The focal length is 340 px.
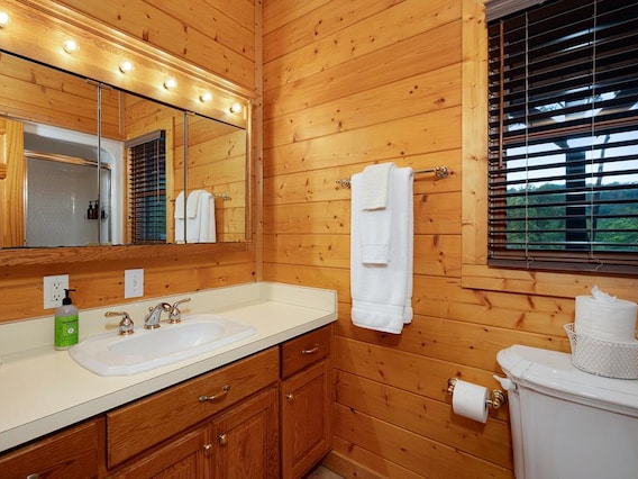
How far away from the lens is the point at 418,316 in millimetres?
1536

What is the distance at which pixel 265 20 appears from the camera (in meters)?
2.03

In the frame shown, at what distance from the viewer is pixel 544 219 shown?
1263mm

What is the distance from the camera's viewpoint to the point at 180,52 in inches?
64.2

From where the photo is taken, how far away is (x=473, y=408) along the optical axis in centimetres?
128

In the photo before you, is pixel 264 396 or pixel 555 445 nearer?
pixel 555 445

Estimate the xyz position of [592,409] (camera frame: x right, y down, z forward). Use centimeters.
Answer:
(77, 48, 100)

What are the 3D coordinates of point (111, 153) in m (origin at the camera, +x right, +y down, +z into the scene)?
(-0.82, -0.34, 1.31)

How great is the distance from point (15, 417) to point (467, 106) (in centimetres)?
169

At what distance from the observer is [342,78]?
5.67 feet

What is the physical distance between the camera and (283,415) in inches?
55.6

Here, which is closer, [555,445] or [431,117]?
[555,445]

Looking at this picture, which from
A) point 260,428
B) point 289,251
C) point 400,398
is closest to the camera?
point 260,428

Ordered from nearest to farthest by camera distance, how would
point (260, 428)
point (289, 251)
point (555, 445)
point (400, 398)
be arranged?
point (555, 445), point (260, 428), point (400, 398), point (289, 251)

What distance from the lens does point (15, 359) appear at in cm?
105

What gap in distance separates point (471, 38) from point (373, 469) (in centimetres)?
195

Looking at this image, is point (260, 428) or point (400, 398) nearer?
point (260, 428)

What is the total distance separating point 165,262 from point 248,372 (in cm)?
67

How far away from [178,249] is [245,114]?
862 millimetres

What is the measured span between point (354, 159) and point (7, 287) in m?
1.46

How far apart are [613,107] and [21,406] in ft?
6.23

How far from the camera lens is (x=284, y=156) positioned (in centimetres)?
195

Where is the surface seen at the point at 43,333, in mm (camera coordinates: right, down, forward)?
(-972, 330, 1157)
